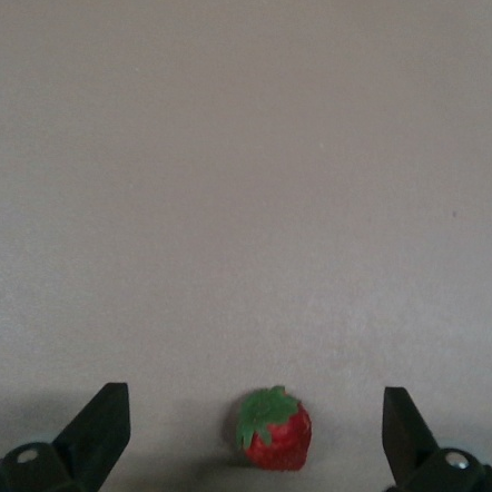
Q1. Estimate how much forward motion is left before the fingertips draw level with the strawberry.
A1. Roughly 0.6 cm.

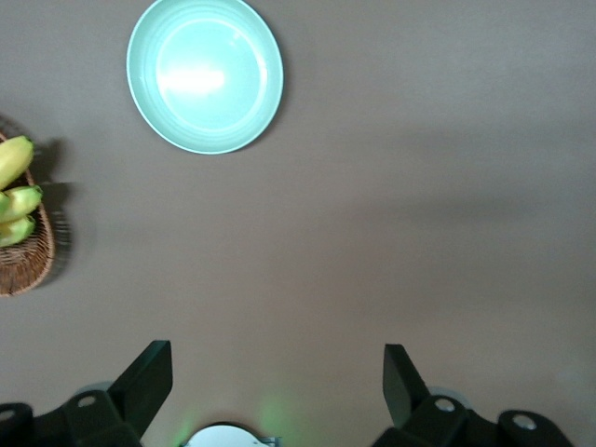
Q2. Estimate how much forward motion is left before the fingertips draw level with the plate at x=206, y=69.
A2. Roughly 33.3 cm.

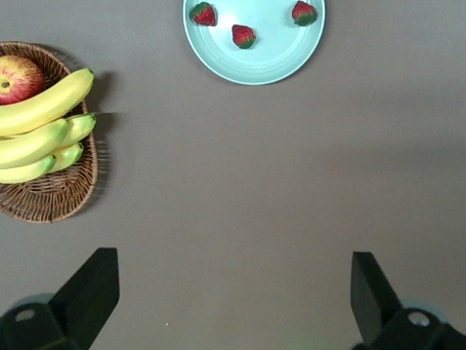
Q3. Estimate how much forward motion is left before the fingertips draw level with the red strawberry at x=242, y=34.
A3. Roughly 40.5 cm.

